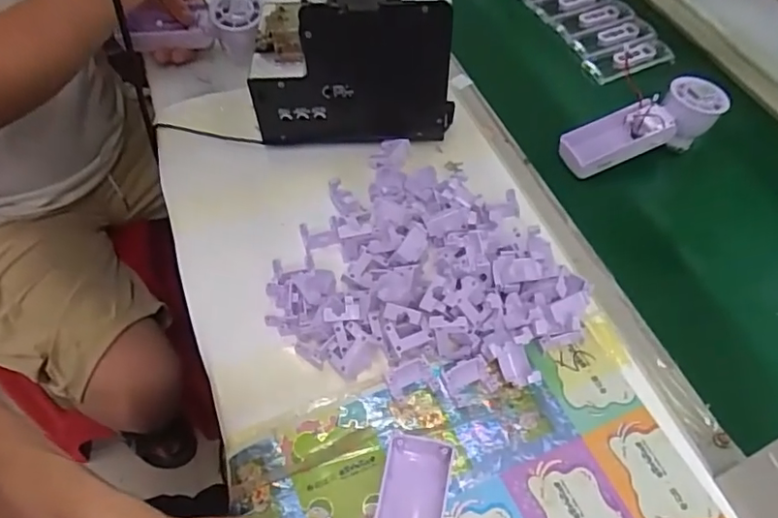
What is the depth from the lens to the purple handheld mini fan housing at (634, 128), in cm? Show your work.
Edges: (568, 170), (724, 91)
Physical size across the view ≈ 18.0 cm
Size in pixels = √((724 − 568)² + (170 − 91)²) = 175 px
Focal length ≈ 560 px
Distance from the camera = focal length × physical size / size in pixels = 560 × 18.0 / 175 = 57.6 cm
